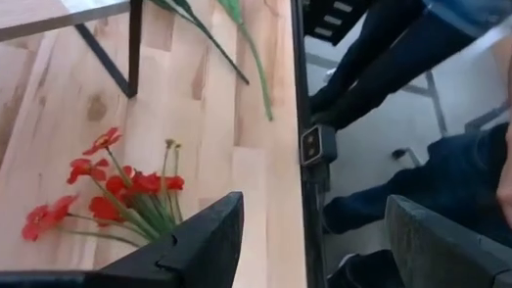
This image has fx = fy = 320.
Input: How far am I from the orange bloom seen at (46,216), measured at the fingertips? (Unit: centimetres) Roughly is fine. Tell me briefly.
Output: roughly 29 cm
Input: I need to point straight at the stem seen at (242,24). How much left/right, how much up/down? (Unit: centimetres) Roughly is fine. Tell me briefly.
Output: Move 9 cm to the left and 8 cm up.
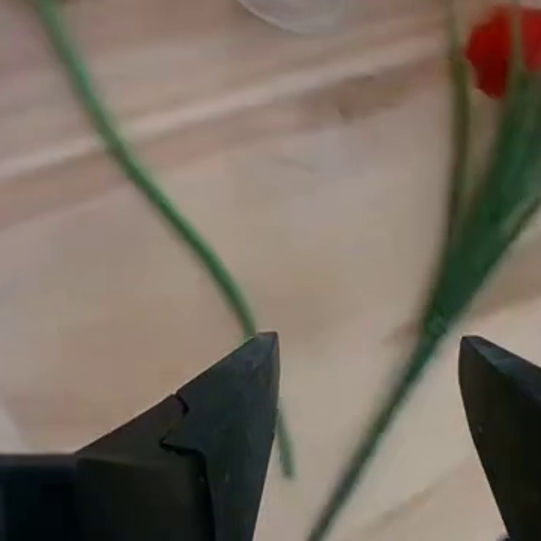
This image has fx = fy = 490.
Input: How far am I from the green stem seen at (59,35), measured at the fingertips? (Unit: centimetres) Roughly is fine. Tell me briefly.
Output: roughly 14 cm
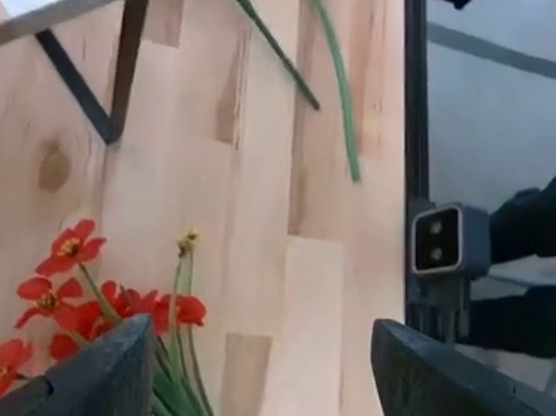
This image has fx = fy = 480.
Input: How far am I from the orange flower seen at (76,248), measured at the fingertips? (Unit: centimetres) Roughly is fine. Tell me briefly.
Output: roughly 16 cm
